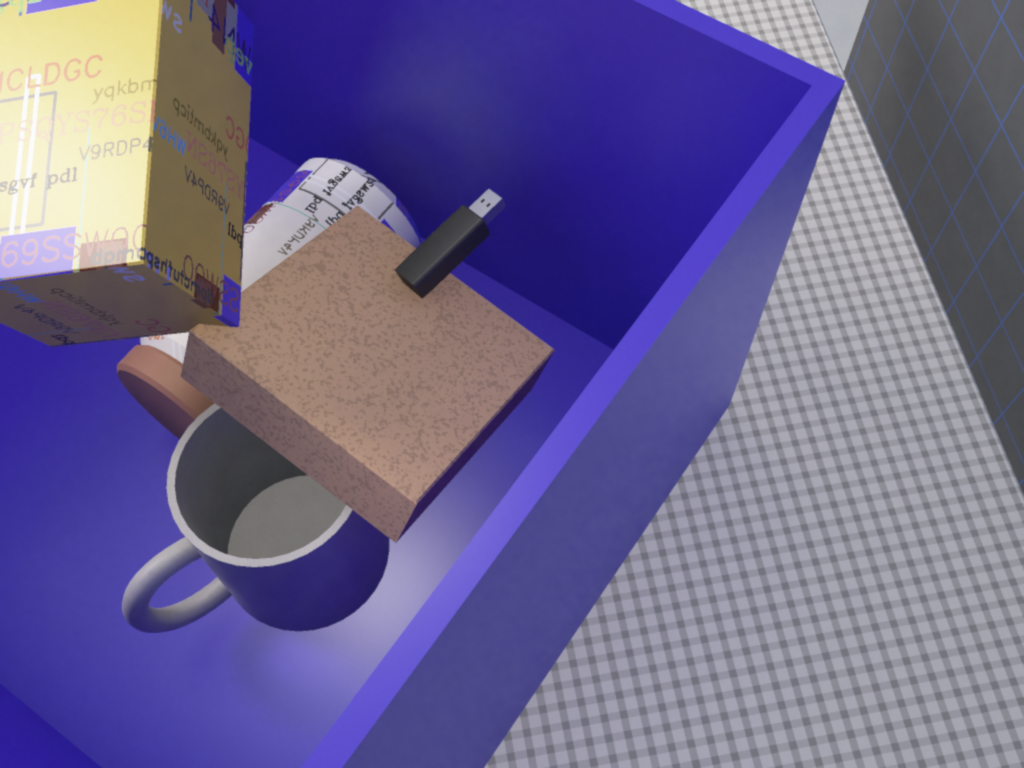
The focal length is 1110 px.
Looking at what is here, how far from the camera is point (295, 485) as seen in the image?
50.9 cm

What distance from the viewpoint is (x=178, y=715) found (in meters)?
0.466

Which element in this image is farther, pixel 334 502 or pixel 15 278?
pixel 334 502

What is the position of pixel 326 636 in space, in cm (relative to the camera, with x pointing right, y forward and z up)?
(-8.0, 48.1, -10.9)

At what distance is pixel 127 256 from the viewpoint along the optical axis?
1.130ft

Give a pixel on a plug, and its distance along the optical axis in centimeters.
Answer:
[449, 244], 43.3 centimeters

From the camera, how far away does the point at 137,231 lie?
1.135 ft

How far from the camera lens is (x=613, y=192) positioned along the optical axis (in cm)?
44.3

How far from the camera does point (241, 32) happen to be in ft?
1.395

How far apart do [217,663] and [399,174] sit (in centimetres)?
24.1

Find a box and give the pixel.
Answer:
[366, 371]

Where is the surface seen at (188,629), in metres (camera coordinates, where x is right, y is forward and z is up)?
(-0.140, 0.483, -0.107)

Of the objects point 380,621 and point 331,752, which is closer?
point 331,752

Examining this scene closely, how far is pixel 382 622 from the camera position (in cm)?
48.3

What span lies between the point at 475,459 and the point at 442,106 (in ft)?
0.527

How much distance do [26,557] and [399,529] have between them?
206 mm

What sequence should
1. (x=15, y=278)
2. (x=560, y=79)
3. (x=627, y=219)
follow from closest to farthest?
(x=15, y=278) → (x=560, y=79) → (x=627, y=219)

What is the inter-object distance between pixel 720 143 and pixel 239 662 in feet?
0.956

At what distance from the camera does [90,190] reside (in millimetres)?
355
